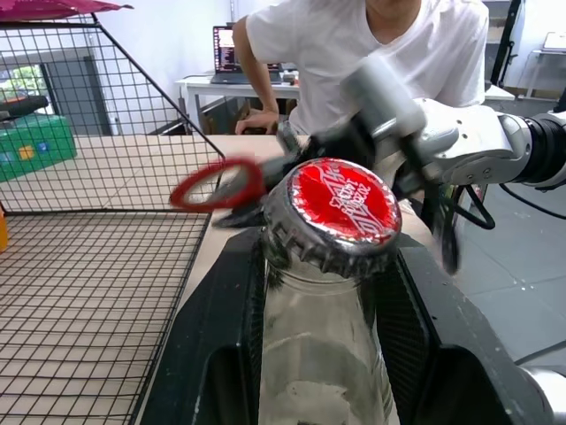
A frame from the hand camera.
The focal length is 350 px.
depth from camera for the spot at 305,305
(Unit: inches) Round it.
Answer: 3 inches
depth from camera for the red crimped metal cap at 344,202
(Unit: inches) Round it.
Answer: 3 inches
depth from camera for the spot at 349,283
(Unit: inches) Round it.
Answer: 3 inches
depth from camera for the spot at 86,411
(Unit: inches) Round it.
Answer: 8 inches
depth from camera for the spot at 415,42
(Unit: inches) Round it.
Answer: 29 inches
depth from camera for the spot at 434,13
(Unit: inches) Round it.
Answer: 29 inches
